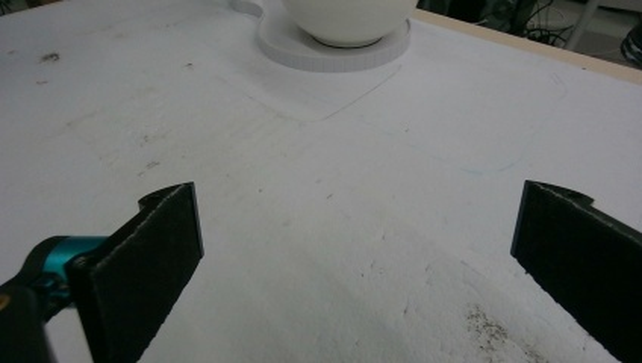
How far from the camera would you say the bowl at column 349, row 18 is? It's roughly 27.2 centimetres from the lens.
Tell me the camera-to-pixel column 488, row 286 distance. That's 16.3 centimetres.
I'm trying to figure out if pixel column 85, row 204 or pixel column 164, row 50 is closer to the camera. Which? Pixel column 85, row 204 is nearer the lens.
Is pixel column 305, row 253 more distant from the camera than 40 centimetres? no
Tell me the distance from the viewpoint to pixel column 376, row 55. It's 31.1 centimetres away.
